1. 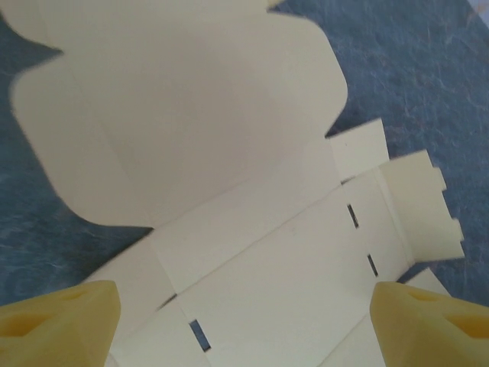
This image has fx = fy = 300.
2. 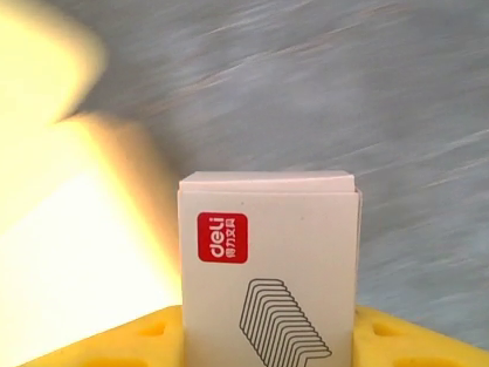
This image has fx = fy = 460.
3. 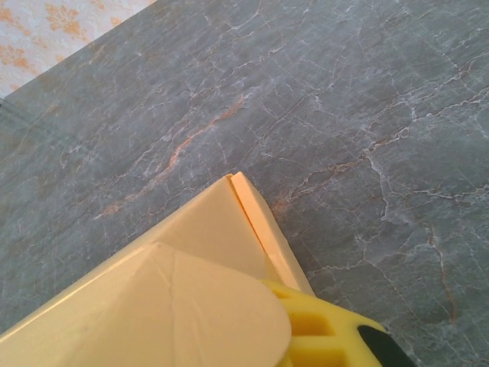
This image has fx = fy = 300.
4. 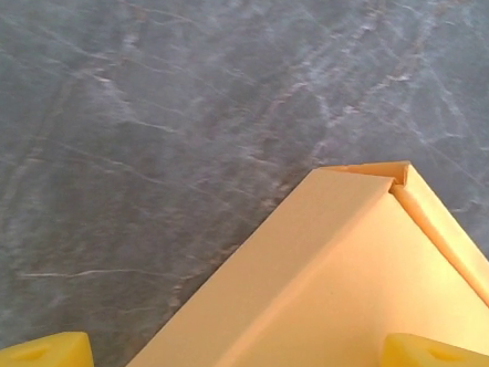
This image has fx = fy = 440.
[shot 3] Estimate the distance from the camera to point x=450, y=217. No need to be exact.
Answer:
14 cm.
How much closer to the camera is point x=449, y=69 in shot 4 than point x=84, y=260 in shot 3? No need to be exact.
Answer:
11 cm.
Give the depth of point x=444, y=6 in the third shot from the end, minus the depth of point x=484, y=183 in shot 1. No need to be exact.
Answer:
-18 cm.
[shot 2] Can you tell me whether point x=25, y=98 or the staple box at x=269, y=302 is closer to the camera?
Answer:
The staple box at x=269, y=302.
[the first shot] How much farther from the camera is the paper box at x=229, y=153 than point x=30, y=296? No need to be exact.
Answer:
6 cm.
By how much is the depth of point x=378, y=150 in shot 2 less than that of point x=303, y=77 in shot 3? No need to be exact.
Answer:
4 cm.
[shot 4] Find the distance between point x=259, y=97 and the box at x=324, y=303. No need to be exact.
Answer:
6 cm.
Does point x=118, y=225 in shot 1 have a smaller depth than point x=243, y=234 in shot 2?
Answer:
No.
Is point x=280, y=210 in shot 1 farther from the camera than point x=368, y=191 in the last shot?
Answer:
Yes.
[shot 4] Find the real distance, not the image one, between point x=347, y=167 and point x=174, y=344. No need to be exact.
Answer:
7 cm.
